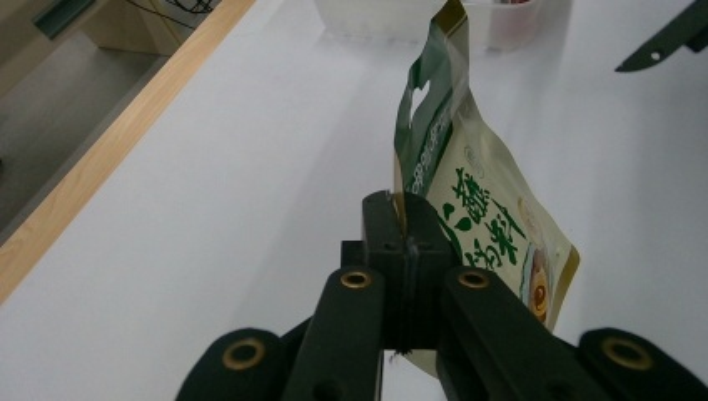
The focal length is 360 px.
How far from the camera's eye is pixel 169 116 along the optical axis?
380 millimetres

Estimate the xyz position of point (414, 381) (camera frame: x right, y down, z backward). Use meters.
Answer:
(0.035, 0.104, -0.208)

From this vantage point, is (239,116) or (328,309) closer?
(328,309)

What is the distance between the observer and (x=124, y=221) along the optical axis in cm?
31.7

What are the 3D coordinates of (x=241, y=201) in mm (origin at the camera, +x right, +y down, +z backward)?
(-94, 1, -302)

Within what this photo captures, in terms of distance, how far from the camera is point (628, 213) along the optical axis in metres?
0.233

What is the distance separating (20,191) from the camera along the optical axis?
129.9 centimetres

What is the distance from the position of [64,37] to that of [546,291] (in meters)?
1.532

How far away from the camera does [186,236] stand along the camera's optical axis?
295 mm

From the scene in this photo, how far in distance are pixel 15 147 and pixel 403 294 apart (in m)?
1.934

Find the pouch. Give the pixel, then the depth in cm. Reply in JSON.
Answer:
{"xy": [480, 201], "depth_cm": 16.0}

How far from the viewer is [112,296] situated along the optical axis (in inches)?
10.99

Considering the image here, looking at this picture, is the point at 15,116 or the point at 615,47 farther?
the point at 15,116

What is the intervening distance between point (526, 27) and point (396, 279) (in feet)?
1.023

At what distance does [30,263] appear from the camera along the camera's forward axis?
0.338m

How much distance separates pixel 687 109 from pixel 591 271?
15.4 cm

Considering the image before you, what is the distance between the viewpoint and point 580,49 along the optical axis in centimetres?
31.4

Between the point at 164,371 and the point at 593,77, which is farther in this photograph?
the point at 593,77
